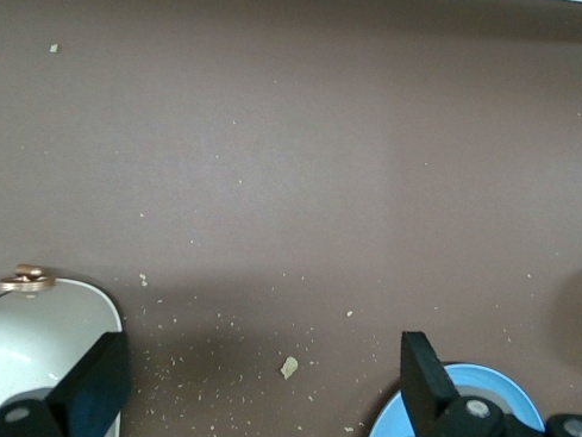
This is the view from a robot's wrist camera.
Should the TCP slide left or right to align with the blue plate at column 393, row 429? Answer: right
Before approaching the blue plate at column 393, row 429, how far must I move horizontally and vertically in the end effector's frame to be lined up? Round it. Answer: right: 4 inches and down: 8 inches
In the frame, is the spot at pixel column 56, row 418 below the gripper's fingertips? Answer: yes
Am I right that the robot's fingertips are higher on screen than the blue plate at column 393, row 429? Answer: yes
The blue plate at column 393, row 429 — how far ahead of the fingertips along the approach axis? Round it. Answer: approximately 10 inches
